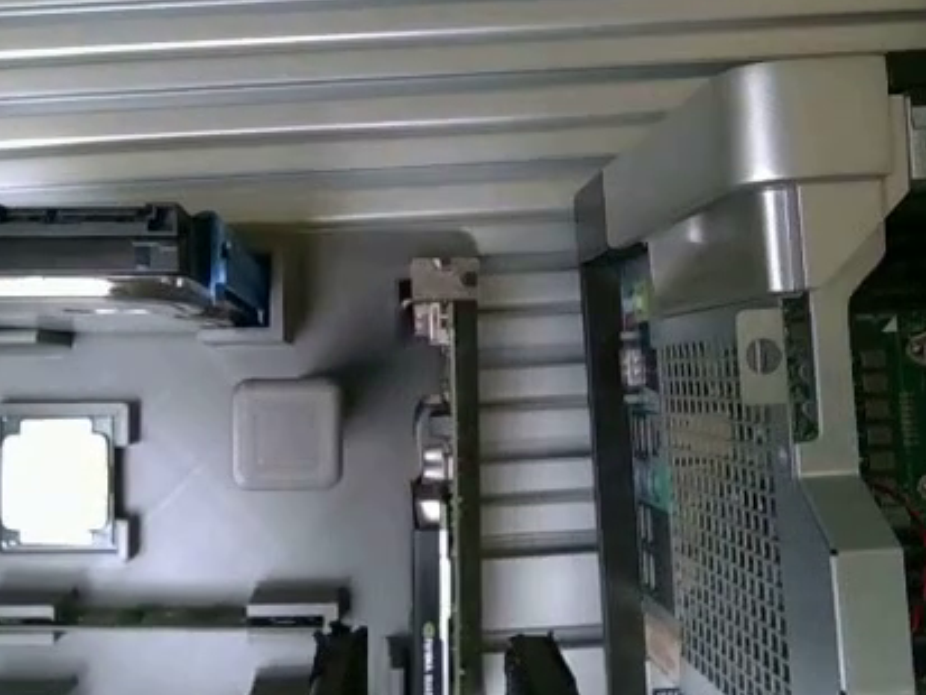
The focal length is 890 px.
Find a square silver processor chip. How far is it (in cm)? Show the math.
Pixel: (57, 460)
Endpoints: (57, 418), (57, 548)
Size in pixels = 548 - 418 = 130 px
Actual size ≈ 5.2 cm
Depth = focal length * actual size / size in pixels = 890 * 5.2 / 130 = 35.6 cm
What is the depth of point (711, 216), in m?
0.25
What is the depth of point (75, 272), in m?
0.22
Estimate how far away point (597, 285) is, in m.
0.36
